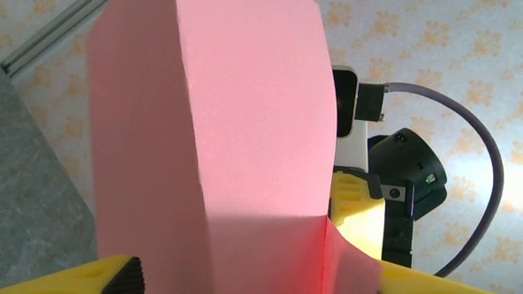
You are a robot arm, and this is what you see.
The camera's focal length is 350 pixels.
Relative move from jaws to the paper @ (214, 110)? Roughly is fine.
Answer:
left: 1 cm / up: 4 cm / forward: 2 cm
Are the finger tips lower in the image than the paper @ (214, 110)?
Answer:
yes
